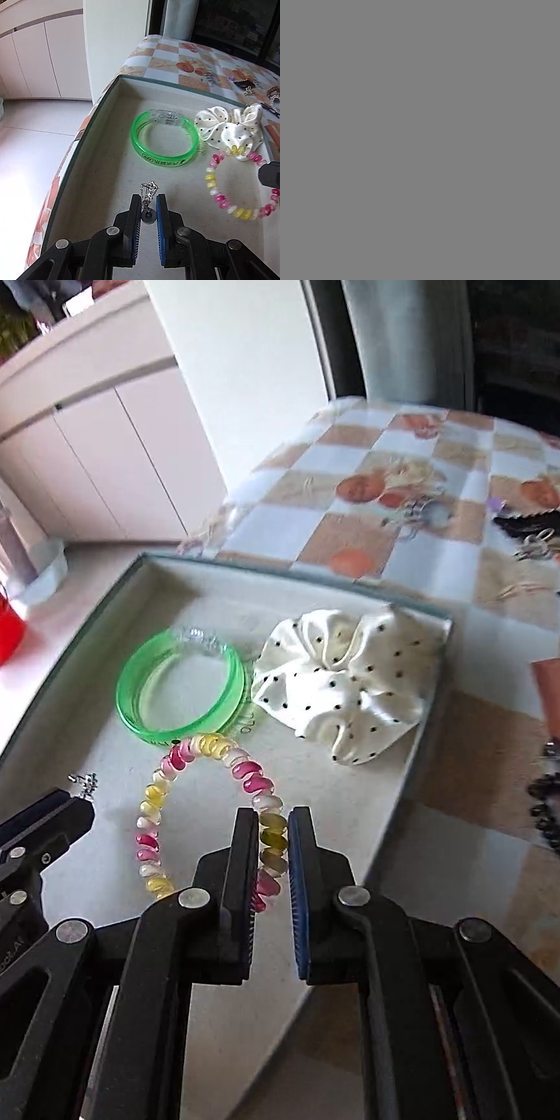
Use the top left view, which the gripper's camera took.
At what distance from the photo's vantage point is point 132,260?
6.2 centimetres

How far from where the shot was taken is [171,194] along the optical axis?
0.485 feet

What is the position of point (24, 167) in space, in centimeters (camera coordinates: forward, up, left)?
(78.1, -14.0, 67.3)

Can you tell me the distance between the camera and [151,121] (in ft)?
0.675

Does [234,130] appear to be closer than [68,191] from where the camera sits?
No

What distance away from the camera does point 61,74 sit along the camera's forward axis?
34.63 inches

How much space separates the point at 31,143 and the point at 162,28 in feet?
3.130

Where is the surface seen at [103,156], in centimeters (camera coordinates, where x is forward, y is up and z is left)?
(17.2, -1.7, 3.9)

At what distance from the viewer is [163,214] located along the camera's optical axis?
0.090m

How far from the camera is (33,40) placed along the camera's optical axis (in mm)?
688

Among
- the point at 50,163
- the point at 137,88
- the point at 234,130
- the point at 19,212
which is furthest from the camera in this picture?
the point at 50,163

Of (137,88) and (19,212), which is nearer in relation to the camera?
(137,88)

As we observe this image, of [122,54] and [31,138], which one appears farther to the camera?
[31,138]

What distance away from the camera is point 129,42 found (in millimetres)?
586

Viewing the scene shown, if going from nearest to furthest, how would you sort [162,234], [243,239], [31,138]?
[162,234], [243,239], [31,138]

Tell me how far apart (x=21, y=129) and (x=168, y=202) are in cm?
119.0

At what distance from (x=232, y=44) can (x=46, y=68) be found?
3.767ft

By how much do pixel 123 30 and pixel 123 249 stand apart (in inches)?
27.03

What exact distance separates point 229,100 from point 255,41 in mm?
973

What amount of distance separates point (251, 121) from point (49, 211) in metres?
0.243

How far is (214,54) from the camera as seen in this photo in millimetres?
454

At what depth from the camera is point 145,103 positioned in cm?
23.2

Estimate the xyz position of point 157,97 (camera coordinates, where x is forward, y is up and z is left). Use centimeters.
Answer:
(23.2, 6.1, -2.5)
